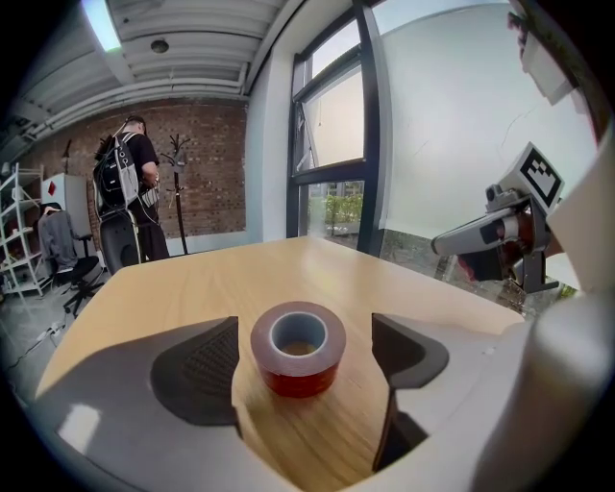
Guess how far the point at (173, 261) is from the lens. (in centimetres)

28

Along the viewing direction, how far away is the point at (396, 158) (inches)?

23

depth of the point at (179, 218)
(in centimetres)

152

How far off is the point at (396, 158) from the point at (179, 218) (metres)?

2.32

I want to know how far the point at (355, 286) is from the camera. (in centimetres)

23

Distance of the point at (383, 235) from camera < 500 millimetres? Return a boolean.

False

